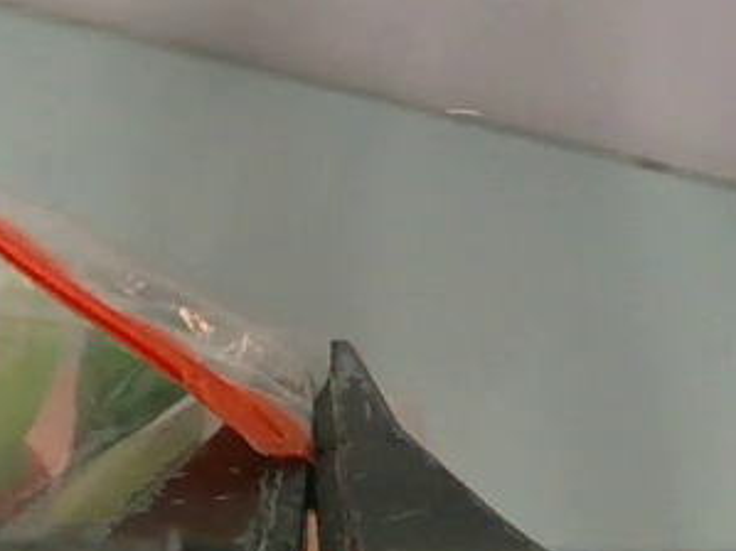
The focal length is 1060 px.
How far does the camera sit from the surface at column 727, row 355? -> Close to 69 centimeters.
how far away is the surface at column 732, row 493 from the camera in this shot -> I'd say 63 centimeters.
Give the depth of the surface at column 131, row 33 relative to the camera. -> I'd estimate 77 centimeters.
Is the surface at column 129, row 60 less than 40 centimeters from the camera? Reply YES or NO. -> NO
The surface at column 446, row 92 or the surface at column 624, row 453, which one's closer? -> It looks like the surface at column 624, row 453 is nearer.
